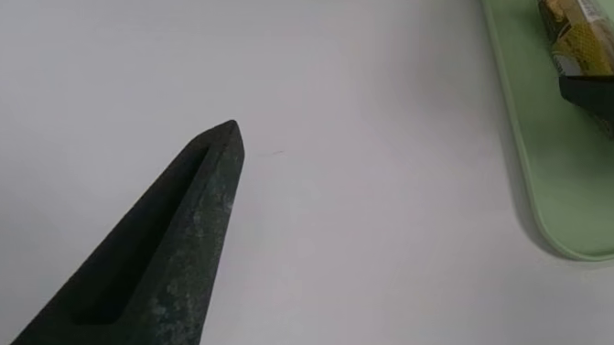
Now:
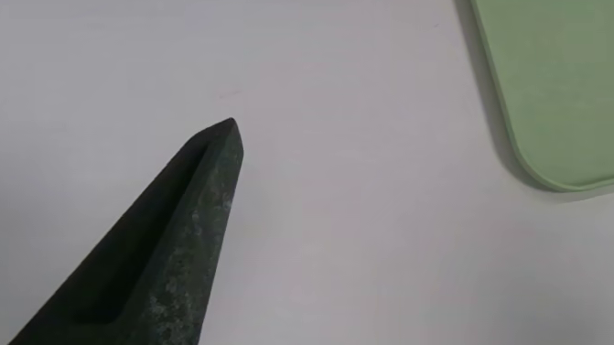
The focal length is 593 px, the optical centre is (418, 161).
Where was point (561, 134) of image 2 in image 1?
[580, 205]
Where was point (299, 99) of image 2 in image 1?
[337, 160]
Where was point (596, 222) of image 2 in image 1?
[611, 291]
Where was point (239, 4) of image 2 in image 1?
[288, 70]
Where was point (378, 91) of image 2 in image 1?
[410, 157]
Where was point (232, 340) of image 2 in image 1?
out of view
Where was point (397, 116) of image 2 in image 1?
[427, 181]
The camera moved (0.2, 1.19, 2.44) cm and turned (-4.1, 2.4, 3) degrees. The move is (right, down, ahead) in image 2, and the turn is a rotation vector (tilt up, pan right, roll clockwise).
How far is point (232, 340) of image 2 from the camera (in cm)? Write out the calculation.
Match in image 1: out of view, so can't triangulate
Depth by eye ≈ 28.5 cm
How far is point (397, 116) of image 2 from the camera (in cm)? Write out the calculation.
Match in image 1: (427, 181)
Lens distortion: small
Without the rotation = (427, 181) rotated by (4.1, -2.4, -3) degrees = (402, 139)
Parallax in y = 139 - 116 = 23 px
Pixels from centre = 139 - 161 = -22 px
Depth = (focal length × move down - pixels from centre × move ahead) / parallax = (593 × 1.19 - (-22) × 2.44) / 23 = (705.67 - (-53.68)) / 23 = 759.35 / 23 = 33.0 cm
